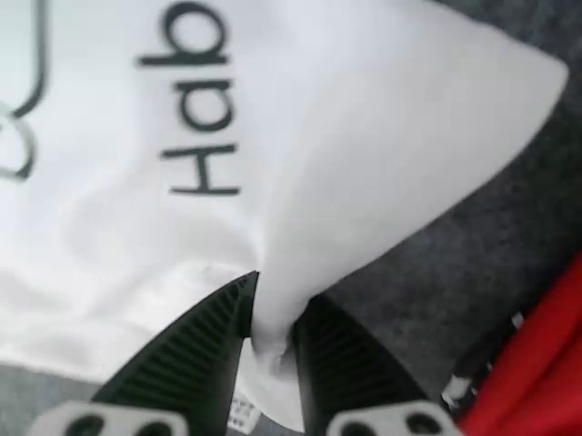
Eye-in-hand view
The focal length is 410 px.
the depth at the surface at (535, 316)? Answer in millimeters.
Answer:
126 mm
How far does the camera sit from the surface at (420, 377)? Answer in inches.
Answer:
6.9 in
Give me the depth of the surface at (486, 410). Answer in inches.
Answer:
5.6 in
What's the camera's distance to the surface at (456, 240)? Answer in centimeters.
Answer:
13.3 cm
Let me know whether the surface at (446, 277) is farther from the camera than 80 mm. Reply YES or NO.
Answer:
YES
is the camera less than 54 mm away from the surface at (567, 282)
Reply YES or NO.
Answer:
NO
